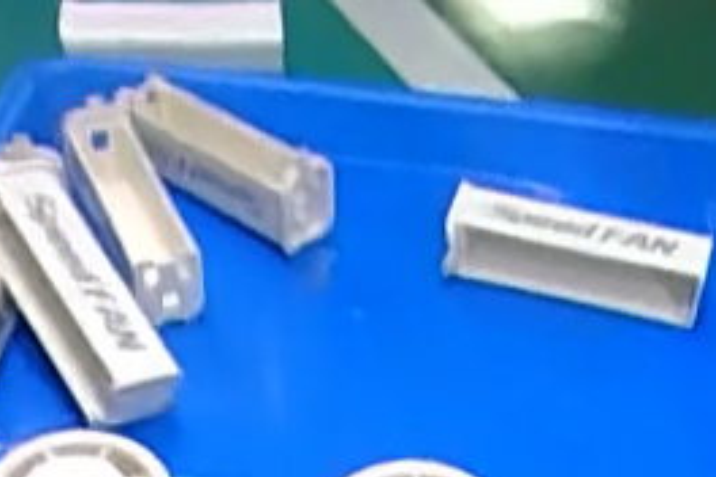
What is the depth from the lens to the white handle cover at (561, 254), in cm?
58.8
